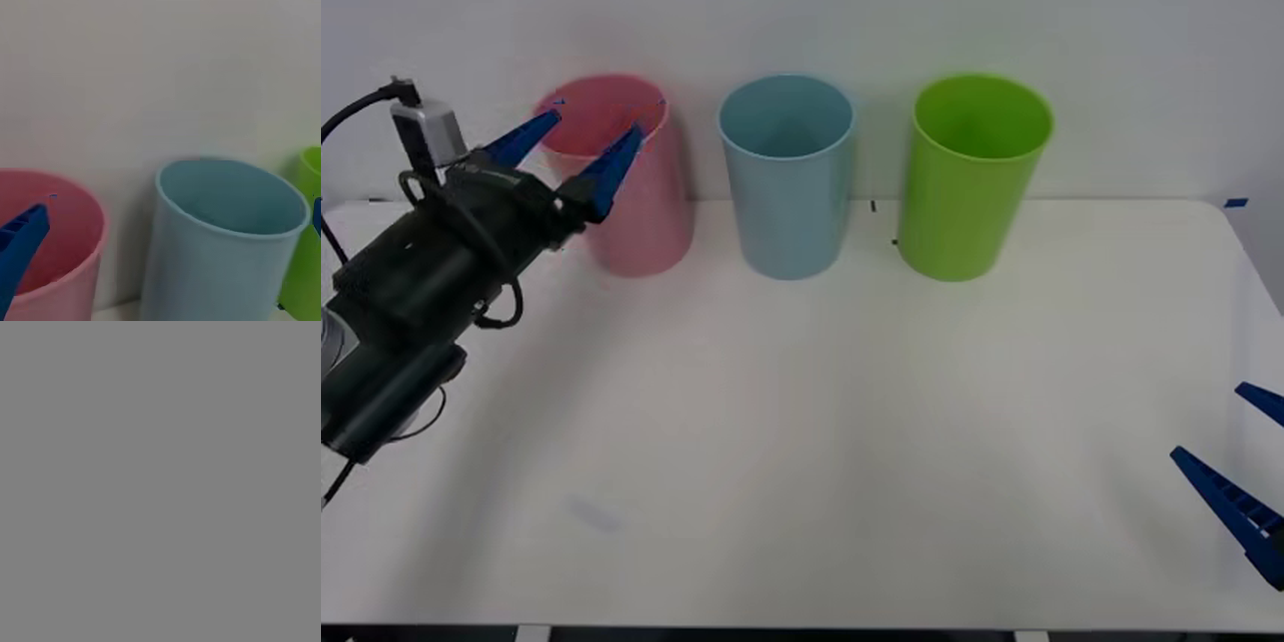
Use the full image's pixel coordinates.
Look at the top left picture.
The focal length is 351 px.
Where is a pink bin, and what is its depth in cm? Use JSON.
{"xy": [51, 271], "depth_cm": 36.1}
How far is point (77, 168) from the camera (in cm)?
38.5
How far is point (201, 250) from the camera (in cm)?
31.7
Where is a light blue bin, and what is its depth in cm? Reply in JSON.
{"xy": [216, 254], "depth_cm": 31.3}
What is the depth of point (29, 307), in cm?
21.1
